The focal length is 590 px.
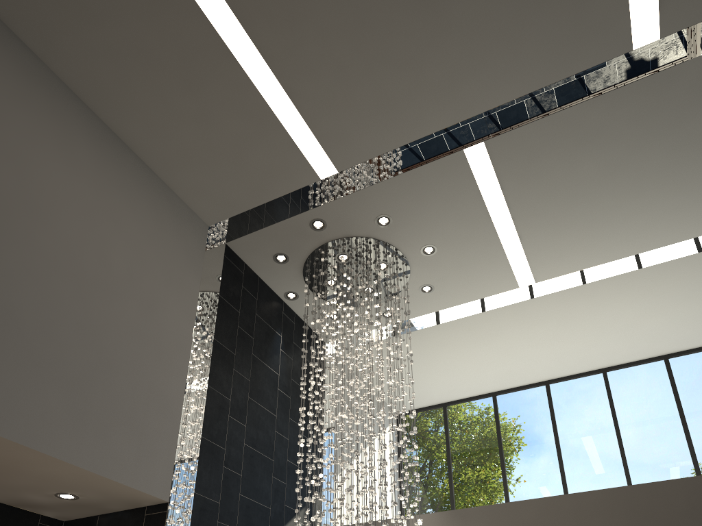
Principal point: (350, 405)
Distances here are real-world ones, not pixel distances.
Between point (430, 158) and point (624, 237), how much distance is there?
2552mm

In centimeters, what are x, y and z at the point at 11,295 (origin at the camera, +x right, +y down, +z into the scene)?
(-236, -76, 412)

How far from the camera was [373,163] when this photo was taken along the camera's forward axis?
18.8 ft

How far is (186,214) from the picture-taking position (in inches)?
243

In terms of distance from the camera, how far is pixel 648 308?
308 inches

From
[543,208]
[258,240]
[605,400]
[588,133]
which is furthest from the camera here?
[605,400]

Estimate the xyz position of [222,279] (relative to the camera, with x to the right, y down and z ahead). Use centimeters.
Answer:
(-142, -138, 652)

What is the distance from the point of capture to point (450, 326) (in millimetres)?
8205

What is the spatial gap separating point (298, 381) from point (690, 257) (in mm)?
4923

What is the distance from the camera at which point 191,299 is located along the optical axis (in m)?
5.94

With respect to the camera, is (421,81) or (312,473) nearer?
(421,81)

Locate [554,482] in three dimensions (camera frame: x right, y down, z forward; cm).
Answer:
(305, 117, 887)

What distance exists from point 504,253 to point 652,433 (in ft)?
12.3

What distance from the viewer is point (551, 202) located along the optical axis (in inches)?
243

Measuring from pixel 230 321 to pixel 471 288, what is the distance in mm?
3052

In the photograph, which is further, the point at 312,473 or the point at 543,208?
the point at 312,473

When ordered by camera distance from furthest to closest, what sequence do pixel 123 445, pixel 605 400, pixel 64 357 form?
1. pixel 605 400
2. pixel 123 445
3. pixel 64 357

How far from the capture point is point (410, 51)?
4.75m

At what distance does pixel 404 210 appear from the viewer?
6285 mm

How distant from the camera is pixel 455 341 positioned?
8.54 meters

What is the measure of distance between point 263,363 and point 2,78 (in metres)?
3.55

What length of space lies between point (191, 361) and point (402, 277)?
104 inches

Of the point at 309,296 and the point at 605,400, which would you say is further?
the point at 605,400
